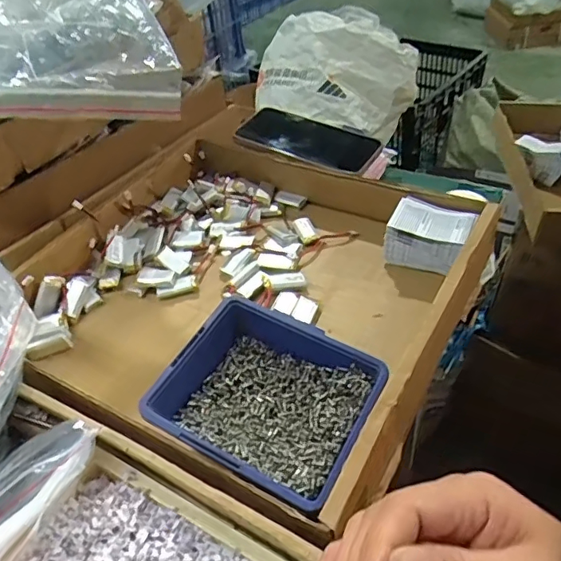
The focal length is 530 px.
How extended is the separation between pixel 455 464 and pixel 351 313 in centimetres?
70.1

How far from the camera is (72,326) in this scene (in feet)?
1.669

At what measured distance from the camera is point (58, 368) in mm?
470

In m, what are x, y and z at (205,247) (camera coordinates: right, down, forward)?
(-0.081, -0.035, 0.566)

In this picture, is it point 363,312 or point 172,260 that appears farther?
point 172,260

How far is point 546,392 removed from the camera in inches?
35.68

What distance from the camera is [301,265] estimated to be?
537 millimetres

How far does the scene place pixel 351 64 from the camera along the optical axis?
1274 millimetres

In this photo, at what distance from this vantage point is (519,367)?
0.922 m

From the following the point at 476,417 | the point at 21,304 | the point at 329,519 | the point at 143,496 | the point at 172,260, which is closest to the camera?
the point at 329,519

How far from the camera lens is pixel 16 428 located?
434mm

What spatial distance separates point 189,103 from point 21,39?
0.213m

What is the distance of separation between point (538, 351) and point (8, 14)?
880 mm

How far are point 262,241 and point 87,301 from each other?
0.187 metres

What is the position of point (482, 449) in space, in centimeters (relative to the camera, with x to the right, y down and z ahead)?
(39.0, 32.6, 102.2)

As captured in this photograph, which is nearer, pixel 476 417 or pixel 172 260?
pixel 172 260

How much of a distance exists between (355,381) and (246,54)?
1699 mm

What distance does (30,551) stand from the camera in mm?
339

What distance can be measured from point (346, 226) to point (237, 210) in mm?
125

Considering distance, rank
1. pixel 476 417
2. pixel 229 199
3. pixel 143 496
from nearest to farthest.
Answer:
pixel 143 496
pixel 229 199
pixel 476 417

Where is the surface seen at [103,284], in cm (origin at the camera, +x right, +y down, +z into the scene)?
(-17.9, 0.4, 53.5)

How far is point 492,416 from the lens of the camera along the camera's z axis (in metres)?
0.983

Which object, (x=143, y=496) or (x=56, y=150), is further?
(x=56, y=150)
